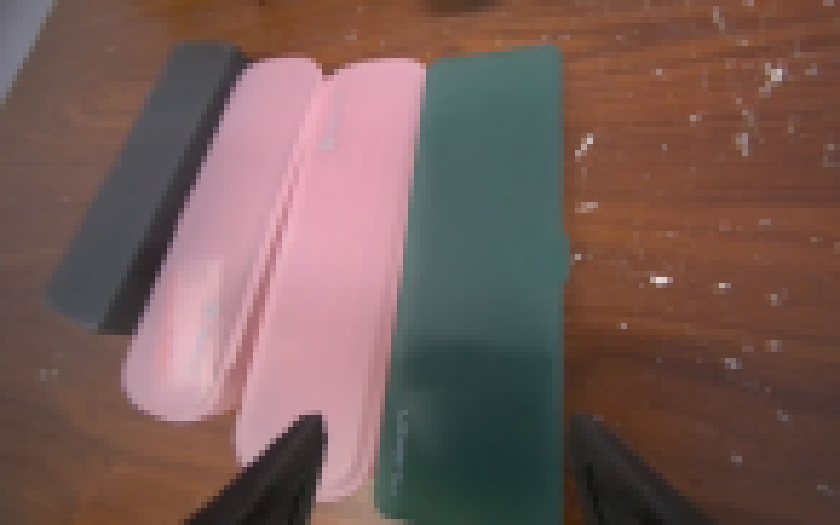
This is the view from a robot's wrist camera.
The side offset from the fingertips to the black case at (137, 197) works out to twenty-one centimetres to the left.
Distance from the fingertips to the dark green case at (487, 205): nine centimetres.
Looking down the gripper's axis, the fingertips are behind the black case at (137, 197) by fourteen centimetres.
